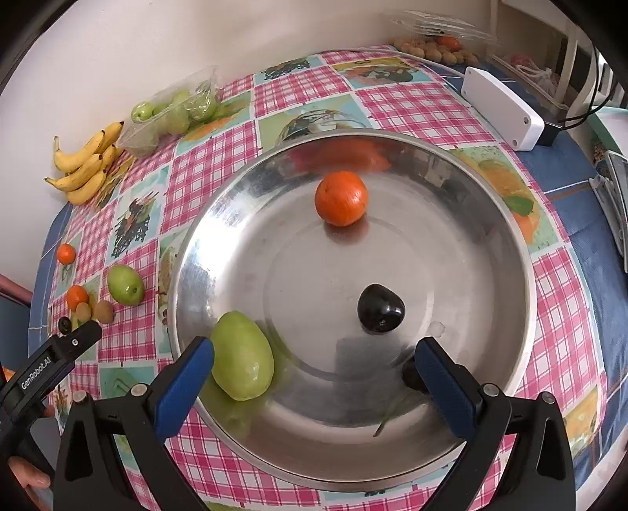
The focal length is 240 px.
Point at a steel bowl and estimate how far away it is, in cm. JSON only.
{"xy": [437, 236], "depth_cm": 15.0}
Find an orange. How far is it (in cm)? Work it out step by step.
Pixel: (341, 197)
Edges: (321, 182), (362, 215)
Size in the image = √((362 - 321)² + (215 - 182)²) = 53 px
Real size ≈ 3.5 cm
Distance = focal length × real size / size in the image = 240 × 3.5 / 53 = 15.8 cm
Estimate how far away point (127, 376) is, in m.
0.17
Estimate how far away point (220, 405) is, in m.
0.12
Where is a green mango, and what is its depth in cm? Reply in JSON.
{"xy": [243, 370], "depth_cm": 11.7}
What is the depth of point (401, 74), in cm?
23.0
